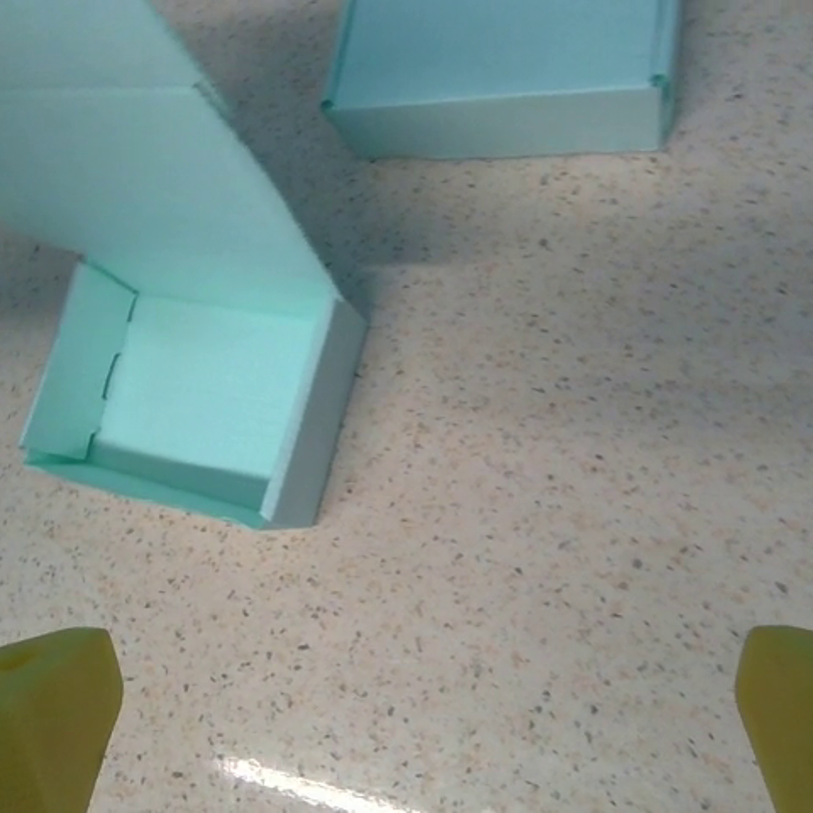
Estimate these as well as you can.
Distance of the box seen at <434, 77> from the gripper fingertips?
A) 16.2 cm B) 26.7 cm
B)

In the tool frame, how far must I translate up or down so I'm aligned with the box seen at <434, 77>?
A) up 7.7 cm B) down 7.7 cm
A)

